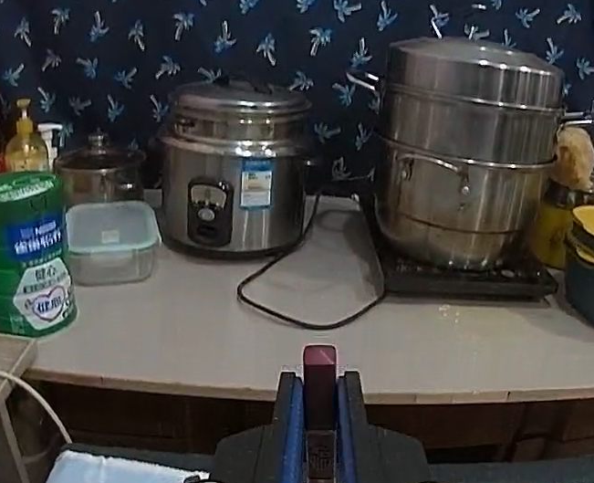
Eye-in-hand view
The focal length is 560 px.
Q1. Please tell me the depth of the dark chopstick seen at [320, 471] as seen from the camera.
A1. Approximately 11.3cm.

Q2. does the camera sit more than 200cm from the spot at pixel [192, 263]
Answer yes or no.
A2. no

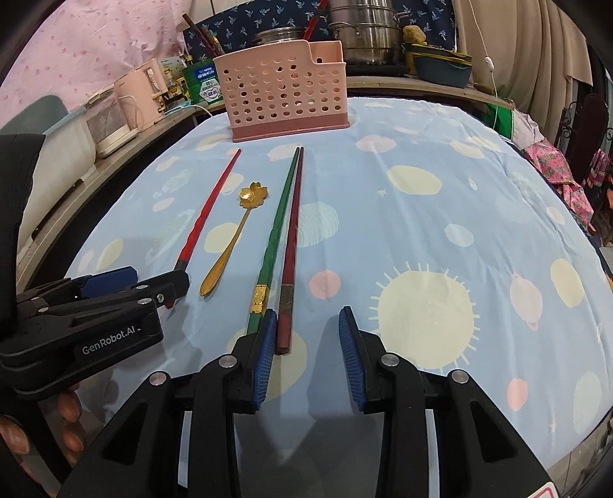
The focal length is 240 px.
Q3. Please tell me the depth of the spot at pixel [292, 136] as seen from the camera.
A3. Approximately 30.9cm.

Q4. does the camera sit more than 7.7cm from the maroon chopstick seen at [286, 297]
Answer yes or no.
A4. yes

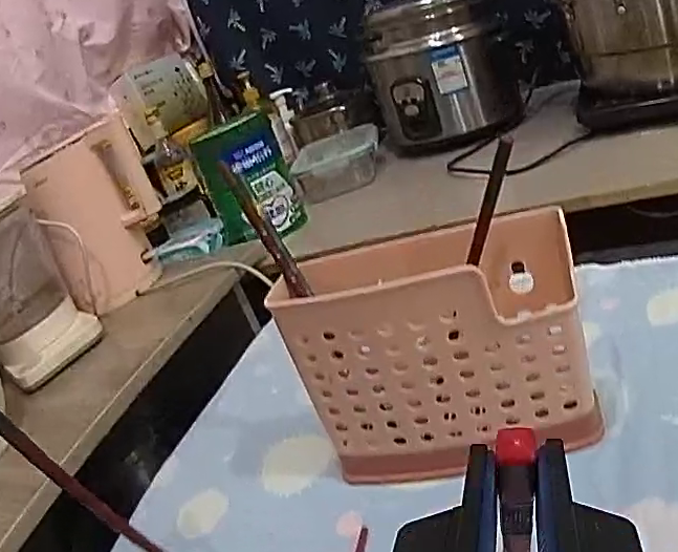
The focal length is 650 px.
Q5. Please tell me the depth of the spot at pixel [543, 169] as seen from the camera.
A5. Approximately 82.8cm.

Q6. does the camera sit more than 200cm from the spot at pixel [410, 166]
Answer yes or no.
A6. no

